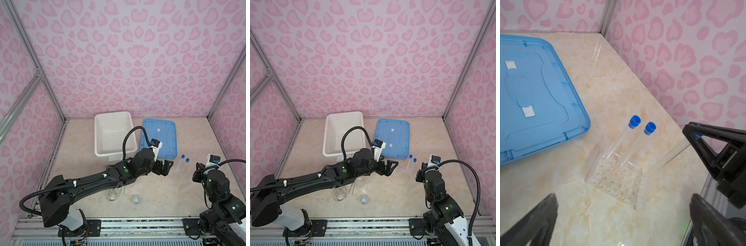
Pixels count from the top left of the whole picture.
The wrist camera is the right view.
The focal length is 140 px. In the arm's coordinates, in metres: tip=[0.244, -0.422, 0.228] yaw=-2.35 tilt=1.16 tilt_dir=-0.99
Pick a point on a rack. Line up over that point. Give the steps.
Rack: at (617, 180)
Going straight down, the gripper lands at: (569, 222)
Offset right in the image ~ 0.094 m
Offset up in the image ~ 0.077 m
Image right, in the arm's axes = (cos(yaw), sin(yaw)) = (cos(-2.35), sin(-2.35)) = (-0.703, -0.711)
Image up, in the arm's axes = (-sin(yaw), cos(yaw)) = (0.711, -0.703)
Move = offset right * image right + offset up * image up = 0.094 * (-0.703, -0.711) + 0.077 * (0.711, -0.703) = (-0.011, -0.121) m
New position = tip + move = (0.244, -0.422) + (-0.011, -0.121) = (0.233, -0.543) m
Distance to move = sqrt((-0.011)**2 + (-0.121)**2) = 0.121 m
Lined up already (within 0.02 m)? 0.121 >= 0.02, so no
